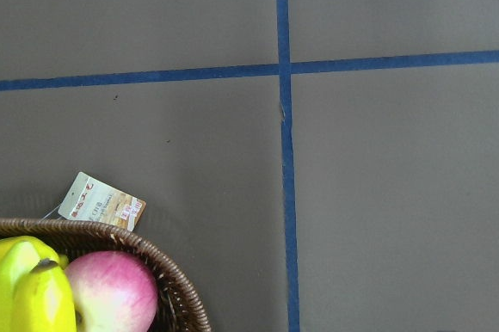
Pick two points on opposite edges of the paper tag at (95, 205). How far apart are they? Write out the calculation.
Actual size ~ 7.3 cm
Opposite edges: (67, 192), (136, 225)
Size in pixels = sqrt((136 - 67)**2 + (225 - 192)**2) = 76 px
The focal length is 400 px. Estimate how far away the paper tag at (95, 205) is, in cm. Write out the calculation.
Distance from the camera = focal length * actual size / size in pixels = 400 * 7.3 / 76 = 38.4 cm
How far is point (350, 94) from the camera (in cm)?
34.5
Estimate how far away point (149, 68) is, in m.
0.369
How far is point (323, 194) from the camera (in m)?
0.350
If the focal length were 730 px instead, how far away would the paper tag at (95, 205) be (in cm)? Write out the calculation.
Distance from the camera = focal length * actual size / size in pixels = 730 * 7.3 / 76 = 70.1 cm
